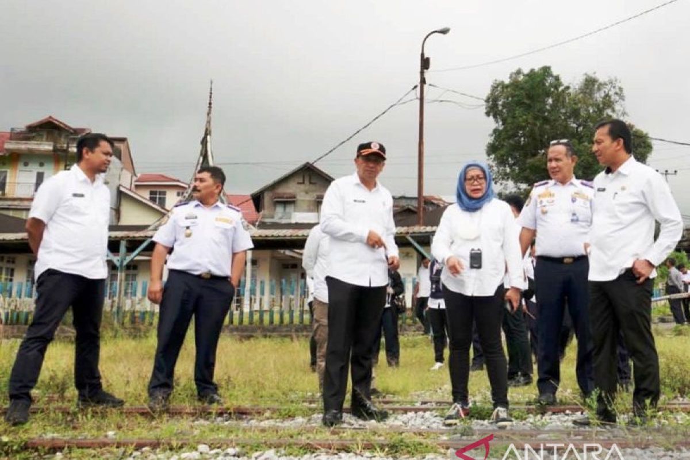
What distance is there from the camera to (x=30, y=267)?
31297 mm

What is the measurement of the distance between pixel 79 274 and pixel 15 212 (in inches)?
1564

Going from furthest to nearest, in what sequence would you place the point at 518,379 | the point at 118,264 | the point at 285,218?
1. the point at 285,218
2. the point at 118,264
3. the point at 518,379

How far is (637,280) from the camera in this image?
4.08m

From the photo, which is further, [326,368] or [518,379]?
[518,379]

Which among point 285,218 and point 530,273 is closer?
point 530,273

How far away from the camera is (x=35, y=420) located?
14.1ft

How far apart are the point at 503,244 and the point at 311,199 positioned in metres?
32.1

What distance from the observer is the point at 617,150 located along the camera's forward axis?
431 cm

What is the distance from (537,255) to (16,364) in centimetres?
419

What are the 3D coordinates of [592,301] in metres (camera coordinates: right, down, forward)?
(1.78, 0.51, 4.34)

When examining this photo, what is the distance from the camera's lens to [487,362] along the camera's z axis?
4449 millimetres

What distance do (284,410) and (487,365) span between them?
1602 millimetres

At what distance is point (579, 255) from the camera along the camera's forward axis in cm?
502

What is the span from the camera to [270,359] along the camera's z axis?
899cm

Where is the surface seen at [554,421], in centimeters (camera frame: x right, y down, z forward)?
(150, 137, 432)

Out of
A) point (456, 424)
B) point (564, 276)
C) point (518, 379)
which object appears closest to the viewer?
point (456, 424)

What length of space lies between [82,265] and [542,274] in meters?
3.71

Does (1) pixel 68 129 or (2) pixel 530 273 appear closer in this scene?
(2) pixel 530 273

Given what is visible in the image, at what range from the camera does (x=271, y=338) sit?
13984 millimetres

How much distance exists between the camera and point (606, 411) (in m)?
4.19

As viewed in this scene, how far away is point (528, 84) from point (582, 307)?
35258mm

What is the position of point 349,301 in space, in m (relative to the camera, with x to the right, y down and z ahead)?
(0.04, 0.52, 4.38)
